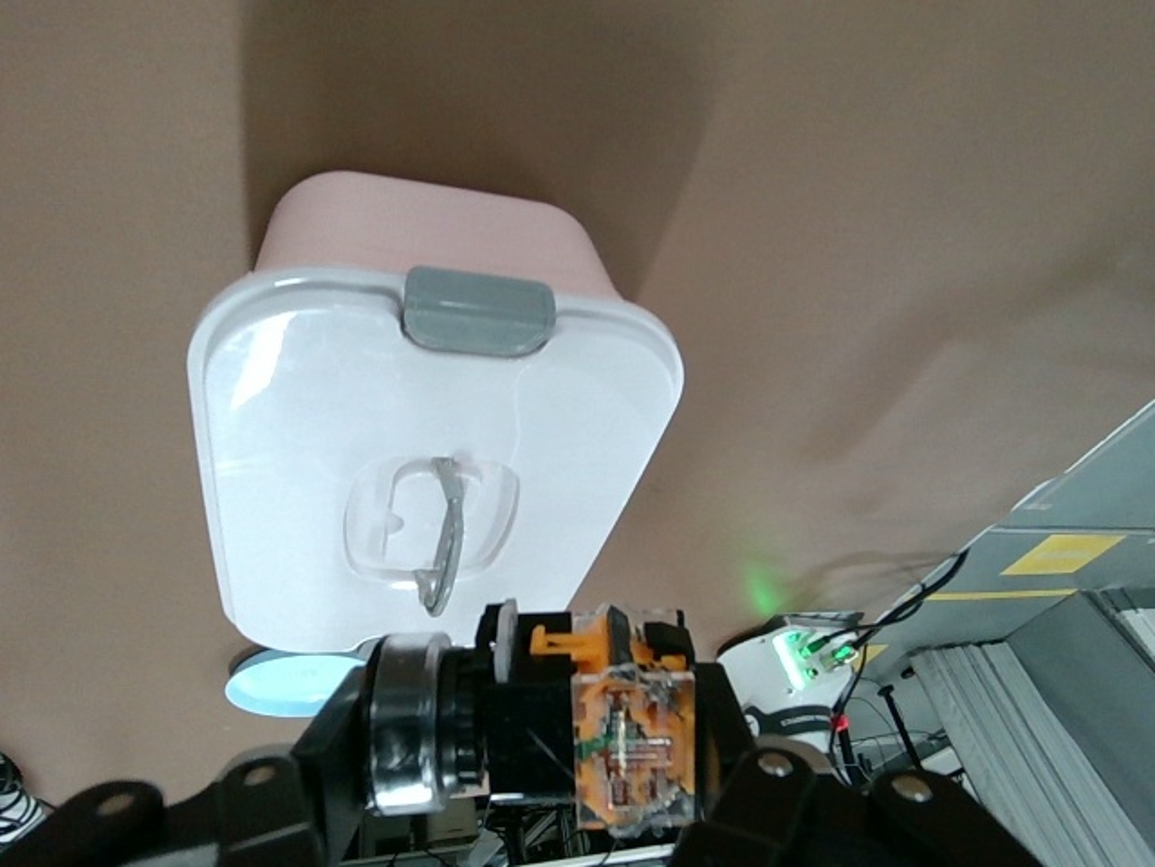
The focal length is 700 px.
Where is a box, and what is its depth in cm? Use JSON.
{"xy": [309, 452], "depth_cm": 34.3}
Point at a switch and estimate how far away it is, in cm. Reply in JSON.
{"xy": [605, 727], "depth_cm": 12.8}
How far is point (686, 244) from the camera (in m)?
0.481
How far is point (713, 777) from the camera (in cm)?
12.4
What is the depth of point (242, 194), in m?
0.395
